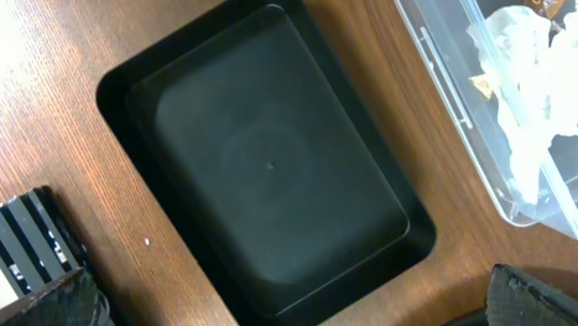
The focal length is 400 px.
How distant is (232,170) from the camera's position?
0.369 metres

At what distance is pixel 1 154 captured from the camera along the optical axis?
361 mm

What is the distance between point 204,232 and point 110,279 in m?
0.097

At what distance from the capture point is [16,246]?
350 mm

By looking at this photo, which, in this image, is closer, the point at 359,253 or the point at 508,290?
the point at 508,290

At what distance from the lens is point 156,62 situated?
1.134ft

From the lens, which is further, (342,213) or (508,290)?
(342,213)

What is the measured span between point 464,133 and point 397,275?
146 millimetres

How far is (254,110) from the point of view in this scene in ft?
1.196

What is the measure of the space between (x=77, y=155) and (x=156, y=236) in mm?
101

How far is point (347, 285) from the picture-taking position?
0.376 metres

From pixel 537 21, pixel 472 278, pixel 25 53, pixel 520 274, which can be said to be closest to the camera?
pixel 520 274

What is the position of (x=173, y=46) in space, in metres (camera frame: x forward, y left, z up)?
(0.339, 0.097, 0.099)

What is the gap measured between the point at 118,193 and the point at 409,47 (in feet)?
0.980

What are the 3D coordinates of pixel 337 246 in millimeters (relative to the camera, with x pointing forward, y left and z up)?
(381, -46, -78)

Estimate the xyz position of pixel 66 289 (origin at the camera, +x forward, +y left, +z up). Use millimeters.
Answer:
(85, 46, -26)

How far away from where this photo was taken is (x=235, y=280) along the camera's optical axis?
1.247ft

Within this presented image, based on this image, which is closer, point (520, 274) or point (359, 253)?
point (520, 274)

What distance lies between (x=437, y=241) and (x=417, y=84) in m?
0.150

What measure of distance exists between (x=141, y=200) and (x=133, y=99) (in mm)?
91

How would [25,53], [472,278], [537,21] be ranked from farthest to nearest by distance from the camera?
[472,278] → [25,53] → [537,21]

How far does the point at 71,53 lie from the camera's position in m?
0.355

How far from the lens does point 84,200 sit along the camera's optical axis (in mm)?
368
